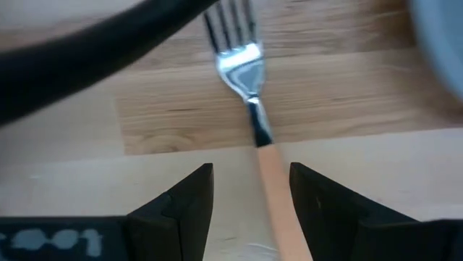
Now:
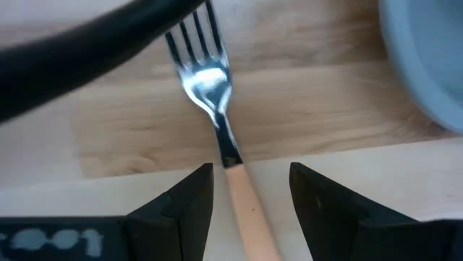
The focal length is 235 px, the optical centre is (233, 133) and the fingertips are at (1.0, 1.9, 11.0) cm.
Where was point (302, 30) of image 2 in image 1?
[332, 19]
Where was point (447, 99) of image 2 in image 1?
out of view
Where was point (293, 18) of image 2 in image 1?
[324, 8]
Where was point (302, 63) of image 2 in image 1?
[332, 50]
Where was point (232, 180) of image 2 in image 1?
[264, 160]
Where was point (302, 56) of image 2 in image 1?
[331, 44]
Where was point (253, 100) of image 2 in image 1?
[285, 84]
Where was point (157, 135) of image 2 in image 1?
[194, 116]
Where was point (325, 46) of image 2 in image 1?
[354, 34]
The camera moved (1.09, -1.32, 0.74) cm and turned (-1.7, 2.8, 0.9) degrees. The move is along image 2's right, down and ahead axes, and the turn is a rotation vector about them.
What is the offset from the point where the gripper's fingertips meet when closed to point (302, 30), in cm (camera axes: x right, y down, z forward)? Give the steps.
In image 1: (332, 19)
Lens distortion: small
Corrected for the turn = (332, 19) rotated by (1.7, -2.8, -0.9) degrees = (318, 11)
Parallax in y = 11 - 30 = -19 px
Pixels from centre = 11 - 133 = -122 px
Depth = (focal length · move down - pixels from centre · move ahead) / parallax = (235 · (-1.32) - (-122) · 0.74) / (-19) = (-310.2 - (-90.28)) / (-19) = -219.92 / (-19) = 11.6 cm
Right of the camera = (x - centre x) · depth / focal length = (302 - 233) · 11.6 / 235 = 3.4 cm
Down from the camera = (y - centre y) · depth / focal length = (30 - 133) · 11.6 / 235 = -5.1 cm
Offset = (right, down, depth) - fingertips = (3.4, -5.1, 11.6) - (1.0, 1.9, 11.0) = (2.4, -7.0, 0.6) cm
Is that point where the fingertips would close? no
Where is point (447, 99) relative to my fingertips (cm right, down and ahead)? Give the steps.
In image 1: out of view, so can't triangulate
Estimated depth ≈ 10.2 cm
Right of the camera = (x - centre x) · depth / focal length = (447 - 233) · 10.2 / 235 = 9.3 cm
Down from the camera = (y - centre y) · depth / focal length = (99 - 133) · 10.2 / 235 = -1.5 cm
Offset = (right, down, depth) - fingertips = (9.3, -1.5, 10.2) - (1.0, 1.9, 11.0) = (8.3, -3.4, -0.8) cm
Is that point where the fingertips would close? no
